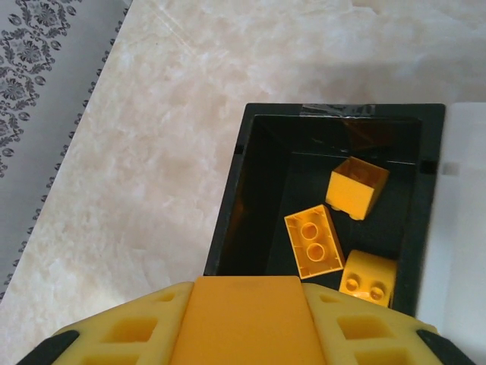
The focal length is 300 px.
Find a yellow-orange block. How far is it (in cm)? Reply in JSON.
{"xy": [248, 319], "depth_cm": 7.3}
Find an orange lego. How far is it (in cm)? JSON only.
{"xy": [314, 241], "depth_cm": 22.4}
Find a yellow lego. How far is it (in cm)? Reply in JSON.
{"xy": [368, 275], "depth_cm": 20.2}
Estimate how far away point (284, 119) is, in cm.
19.8
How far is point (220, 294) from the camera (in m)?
0.080
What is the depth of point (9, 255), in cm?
49.2
